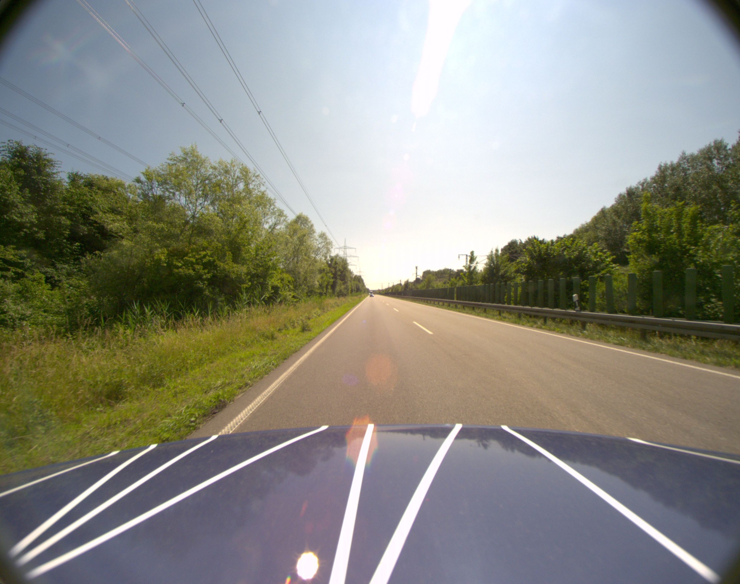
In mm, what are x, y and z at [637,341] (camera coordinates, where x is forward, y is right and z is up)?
(7261, 7427, -1305)

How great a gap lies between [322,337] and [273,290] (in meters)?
9.52

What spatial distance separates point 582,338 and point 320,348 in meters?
8.25

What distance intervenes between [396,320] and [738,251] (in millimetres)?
11742

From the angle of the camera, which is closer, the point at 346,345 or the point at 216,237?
the point at 346,345

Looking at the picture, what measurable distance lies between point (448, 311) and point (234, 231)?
50.8 ft

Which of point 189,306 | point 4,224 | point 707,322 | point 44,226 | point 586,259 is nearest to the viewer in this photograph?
point 707,322

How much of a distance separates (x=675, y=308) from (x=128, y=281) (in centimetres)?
2227

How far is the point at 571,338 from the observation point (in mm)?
8660

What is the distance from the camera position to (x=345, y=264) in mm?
63176

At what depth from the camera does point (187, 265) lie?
12680 millimetres

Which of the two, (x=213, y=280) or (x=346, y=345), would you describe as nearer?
(x=346, y=345)

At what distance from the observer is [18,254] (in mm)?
17101

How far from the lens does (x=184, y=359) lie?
5737 mm

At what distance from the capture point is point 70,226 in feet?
66.5

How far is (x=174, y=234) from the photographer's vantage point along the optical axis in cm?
1665

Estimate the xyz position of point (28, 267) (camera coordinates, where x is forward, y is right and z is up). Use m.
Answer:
(18.19, -24.04, 1.90)

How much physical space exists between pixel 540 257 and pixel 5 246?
3497 cm

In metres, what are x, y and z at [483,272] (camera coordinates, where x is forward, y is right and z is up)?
(21.64, 9.33, 1.84)

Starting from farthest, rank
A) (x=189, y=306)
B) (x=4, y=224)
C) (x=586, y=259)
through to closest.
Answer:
(x=4, y=224) → (x=586, y=259) → (x=189, y=306)

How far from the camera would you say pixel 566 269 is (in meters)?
14.0

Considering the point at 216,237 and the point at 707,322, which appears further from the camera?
the point at 216,237

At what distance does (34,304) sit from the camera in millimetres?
14929
